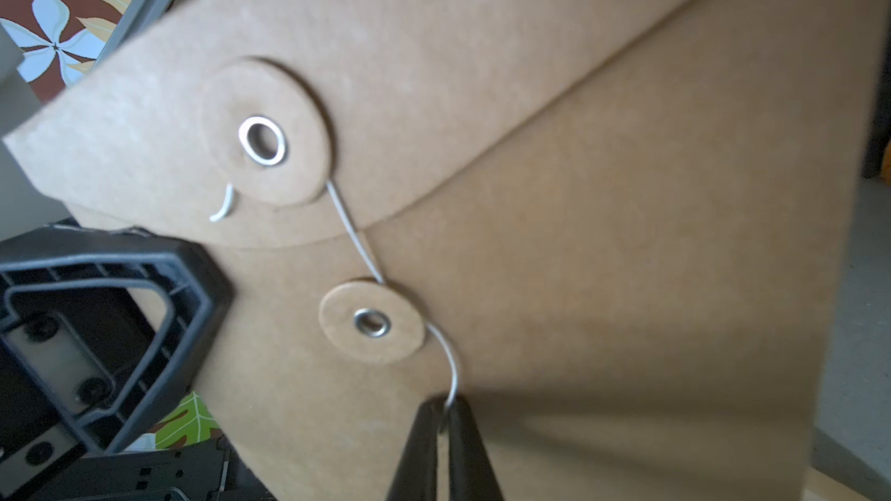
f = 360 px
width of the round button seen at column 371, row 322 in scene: 2 cm
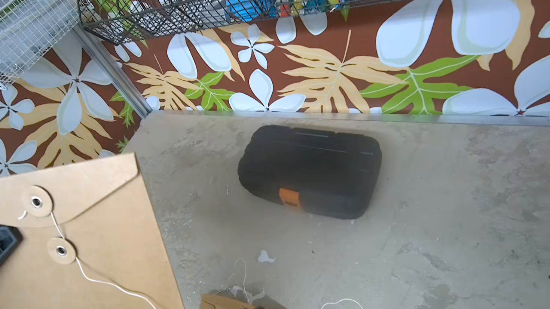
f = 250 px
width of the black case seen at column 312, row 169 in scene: 15 cm
